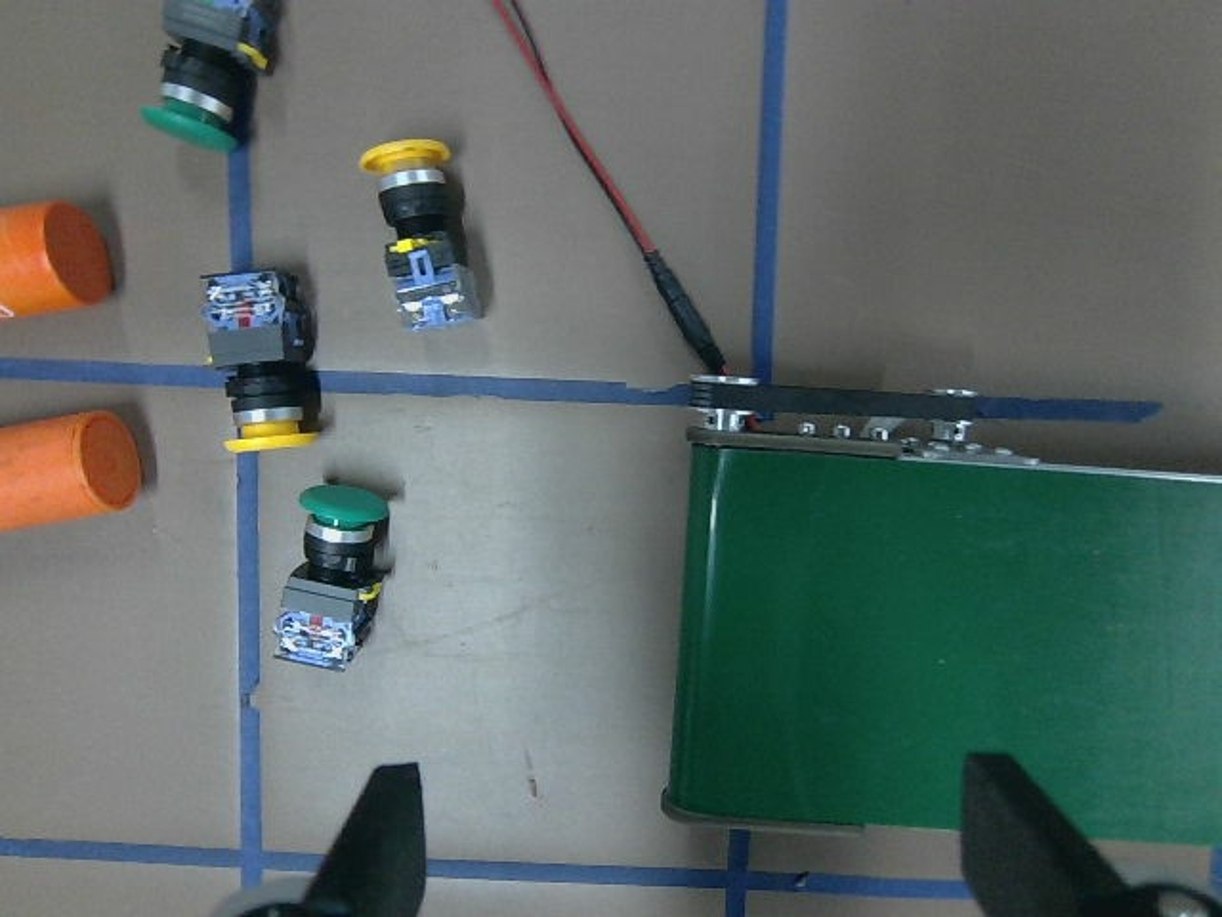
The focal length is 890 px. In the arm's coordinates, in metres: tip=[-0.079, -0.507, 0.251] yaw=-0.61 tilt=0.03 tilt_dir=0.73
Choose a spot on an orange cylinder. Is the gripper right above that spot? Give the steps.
Orange cylinder: pixel (69, 467)
Spot straight below the gripper: (643, 539)
Gap right in the picture ≈ -0.242 m
Gap up in the picture ≈ 0.044 m
Picture right, in the arm's axes = (cos(yaw), sin(yaw)) = (cos(-0.61), sin(-0.61)) = (0.820, -0.573)
Picture up, in the arm's axes = (-sin(yaw), cos(yaw)) = (0.573, 0.820)
Move = gap right · picture right + gap up · picture up = -0.242 · (0.820, -0.573) + 0.044 · (0.573, 0.820) = (-0.173, 0.175) m
Target = tip + move = (-0.079, -0.507) + (-0.173, 0.175) = (-0.252, -0.332) m
Length of the move = √((-0.173)² + 0.175²) = 0.246 m
Lined up (within 0.02 m)? 0.246 ≥ 0.02, so no
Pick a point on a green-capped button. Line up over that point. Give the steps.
Green-capped button: pixel (340, 507)
Spot straight below the gripper: (643, 539)
Gap right in the picture ≈ -0.133 m
Gap up in the picture ≈ 0.023 m
Picture right, in the arm's axes = (cos(yaw), sin(yaw)) = (cos(-0.61), sin(-0.61)) = (0.820, -0.573)
Picture up, in the arm's axes = (-sin(yaw), cos(yaw)) = (0.573, 0.820)
Move = gap right · picture right + gap up · picture up = -0.133 · (0.820, -0.573) + 0.023 · (0.573, 0.820) = (-0.096, 0.095) m
Target = tip + move = (-0.079, -0.507) + (-0.096, 0.095) = (-0.175, -0.412) m
Length of the move = √((-0.096)² + 0.095²) = 0.135 m
Lined up before the move (within 0.02 m)? 0.135 ≥ 0.02, so no
